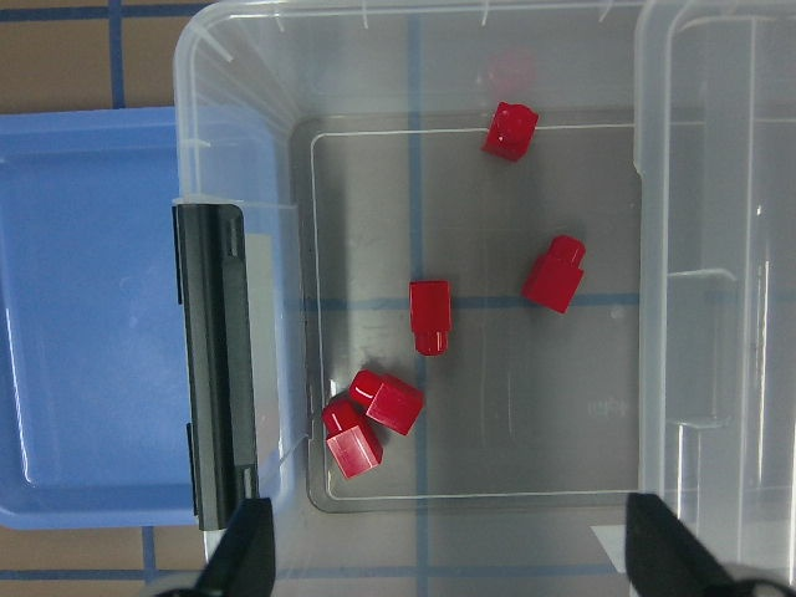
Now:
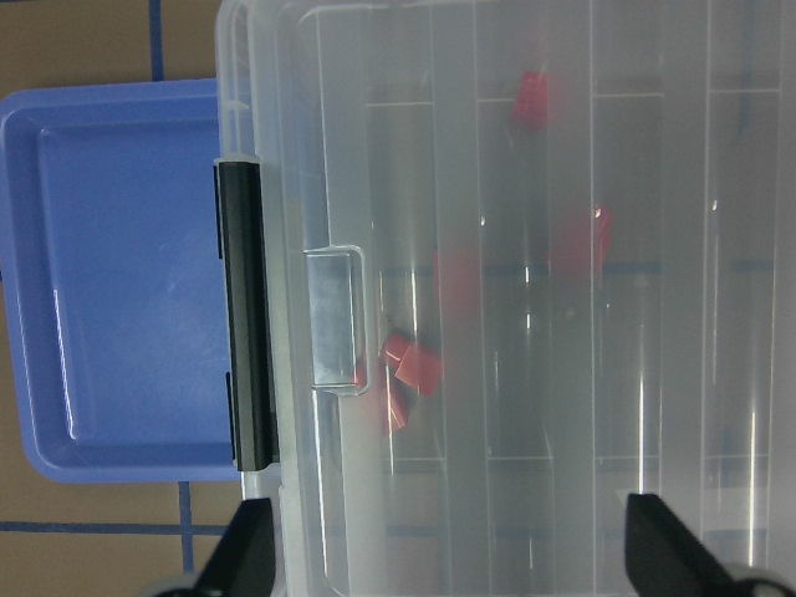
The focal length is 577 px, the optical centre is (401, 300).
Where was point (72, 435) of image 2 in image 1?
[28, 478]
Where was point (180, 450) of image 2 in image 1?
[143, 492]
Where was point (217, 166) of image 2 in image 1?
[175, 206]
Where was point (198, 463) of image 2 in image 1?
[162, 506]
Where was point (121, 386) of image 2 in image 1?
[80, 425]
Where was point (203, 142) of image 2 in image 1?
[167, 171]
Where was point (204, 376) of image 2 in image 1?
[168, 414]
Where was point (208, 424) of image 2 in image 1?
[172, 464]
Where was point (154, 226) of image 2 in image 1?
[115, 259]
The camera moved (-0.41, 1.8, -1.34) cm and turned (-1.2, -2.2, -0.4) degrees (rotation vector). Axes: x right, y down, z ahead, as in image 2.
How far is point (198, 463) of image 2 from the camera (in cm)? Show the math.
In image 1: (162, 506)
Lens distortion: small
Without the rotation = (162, 506) rotated by (1.2, 2.2, 0.4) degrees = (188, 488)
Parallax in y = 488 - 463 = 25 px
Pixels from centre = 488 - 300 = 188 px
Depth = (focal length · move down - pixels from centre · move ahead) / parallax = (577 · 1.8 - 188 · (-1.34)) / 25 = (1038.6 - (-251.92)) / 25 = 1290.52 / 25 = 51.6 cm
